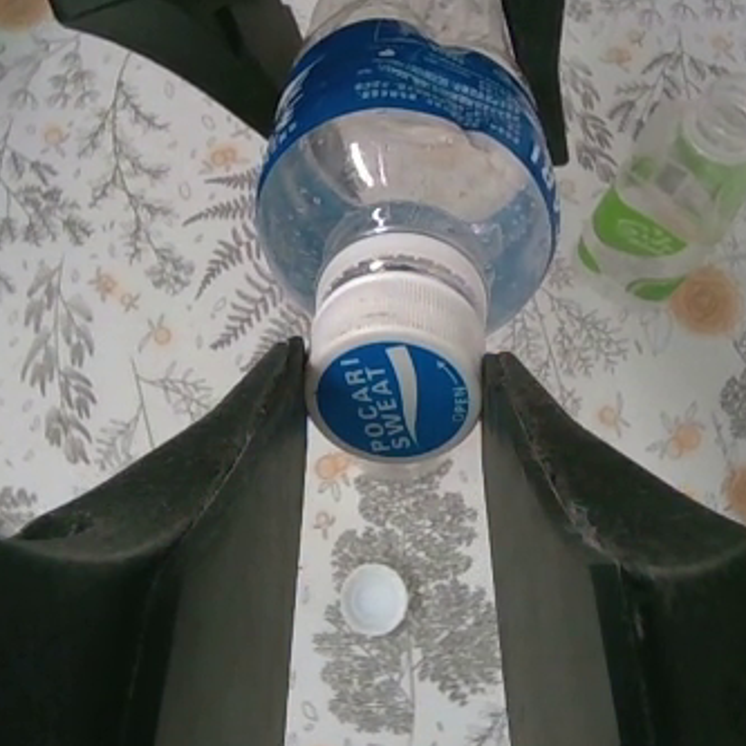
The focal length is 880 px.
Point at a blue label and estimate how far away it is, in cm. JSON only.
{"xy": [390, 399], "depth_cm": 13.9}
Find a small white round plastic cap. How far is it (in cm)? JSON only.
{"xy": [375, 594], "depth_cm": 41.3}
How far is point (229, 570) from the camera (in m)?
0.08
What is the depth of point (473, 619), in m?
0.41
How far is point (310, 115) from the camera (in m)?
0.17
